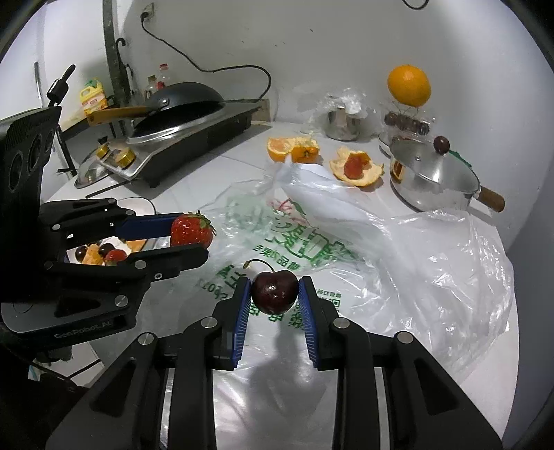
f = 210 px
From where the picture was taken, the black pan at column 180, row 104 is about 449 millimeters away.
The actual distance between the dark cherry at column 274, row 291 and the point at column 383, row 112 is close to 457 millimeters.
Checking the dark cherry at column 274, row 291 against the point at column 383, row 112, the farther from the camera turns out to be the point at column 383, row 112.
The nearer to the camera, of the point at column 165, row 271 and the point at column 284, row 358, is the point at column 165, row 271.
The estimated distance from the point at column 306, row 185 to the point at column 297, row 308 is 113 millimeters.
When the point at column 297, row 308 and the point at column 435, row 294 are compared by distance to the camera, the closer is the point at column 435, row 294.
